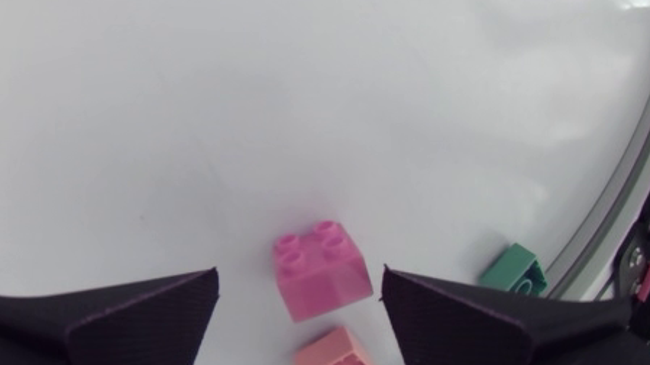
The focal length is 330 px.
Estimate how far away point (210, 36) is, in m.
0.112
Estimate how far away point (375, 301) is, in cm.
15.3
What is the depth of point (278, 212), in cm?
13.4
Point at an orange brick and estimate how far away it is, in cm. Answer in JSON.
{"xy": [336, 364], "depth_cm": 14.0}
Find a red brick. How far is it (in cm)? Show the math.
Pixel: (323, 268)
Edge pixels: (277, 284), (361, 252)
Size in the image = sqrt((361 - 277)^2 + (284 - 252)^2) = 90 px
Real size ≈ 3.1 cm
Depth = focal length * real size / size in the image = 330 * 3.1 / 90 = 11.4 cm
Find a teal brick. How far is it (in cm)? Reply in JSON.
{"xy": [514, 268], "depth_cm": 14.1}
